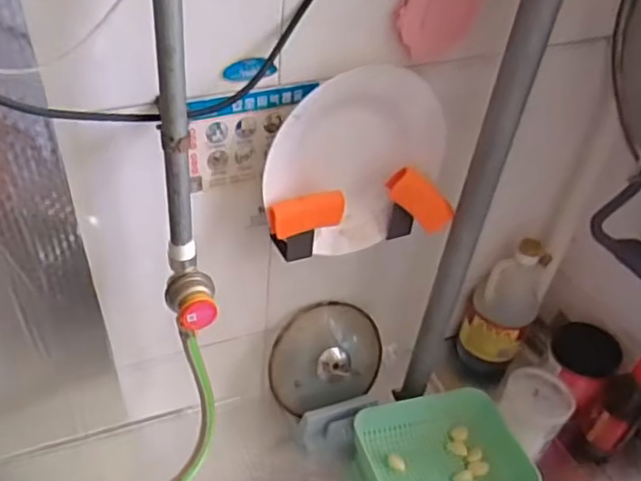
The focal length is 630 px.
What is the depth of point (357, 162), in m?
0.63
